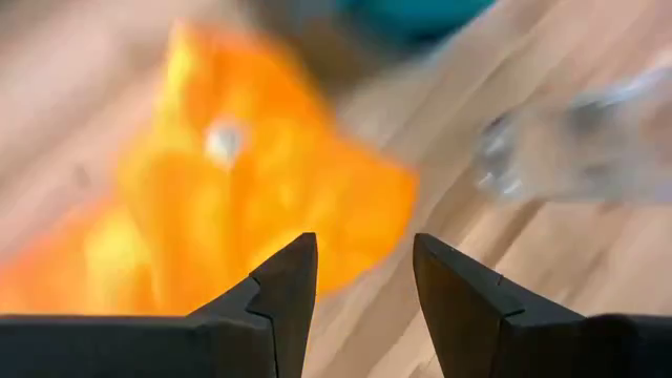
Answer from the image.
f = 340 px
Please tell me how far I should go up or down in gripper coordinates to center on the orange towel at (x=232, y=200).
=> Down by 3.0 centimeters.
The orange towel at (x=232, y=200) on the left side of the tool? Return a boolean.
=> True
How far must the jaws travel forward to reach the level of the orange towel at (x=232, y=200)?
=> 12.2 centimeters.
